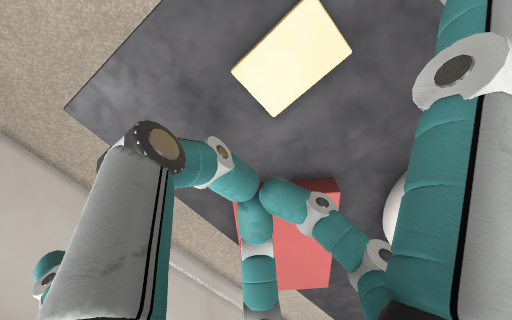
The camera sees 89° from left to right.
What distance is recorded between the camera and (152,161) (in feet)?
0.215

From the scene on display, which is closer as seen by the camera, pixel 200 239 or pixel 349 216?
pixel 349 216

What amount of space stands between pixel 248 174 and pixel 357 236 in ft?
0.175

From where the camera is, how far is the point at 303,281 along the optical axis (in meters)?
0.372

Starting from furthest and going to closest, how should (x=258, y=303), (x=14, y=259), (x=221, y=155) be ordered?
(x=14, y=259)
(x=258, y=303)
(x=221, y=155)

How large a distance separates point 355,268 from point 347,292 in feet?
1.303

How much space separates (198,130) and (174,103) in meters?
0.036

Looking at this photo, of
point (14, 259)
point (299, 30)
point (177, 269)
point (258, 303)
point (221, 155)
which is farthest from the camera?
point (177, 269)

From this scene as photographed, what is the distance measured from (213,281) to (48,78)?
1.026m

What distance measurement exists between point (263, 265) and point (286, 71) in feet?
0.551

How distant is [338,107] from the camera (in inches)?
10.42

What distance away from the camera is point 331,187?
0.963 feet

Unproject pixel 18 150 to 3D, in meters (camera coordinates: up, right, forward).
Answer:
(0.032, -0.790, 0.870)

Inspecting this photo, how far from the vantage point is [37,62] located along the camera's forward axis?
747 millimetres

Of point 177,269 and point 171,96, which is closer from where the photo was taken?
point 171,96

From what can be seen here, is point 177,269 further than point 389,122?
Yes

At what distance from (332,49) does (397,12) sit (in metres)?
0.062

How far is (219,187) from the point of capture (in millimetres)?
109

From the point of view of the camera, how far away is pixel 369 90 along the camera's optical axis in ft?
0.840

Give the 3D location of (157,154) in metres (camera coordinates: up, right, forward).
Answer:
(0.001, -0.026, 0.069)

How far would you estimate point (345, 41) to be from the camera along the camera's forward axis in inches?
8.70

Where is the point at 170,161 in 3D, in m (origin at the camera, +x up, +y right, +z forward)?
(0.000, -0.024, 0.072)

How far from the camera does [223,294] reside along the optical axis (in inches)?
49.00
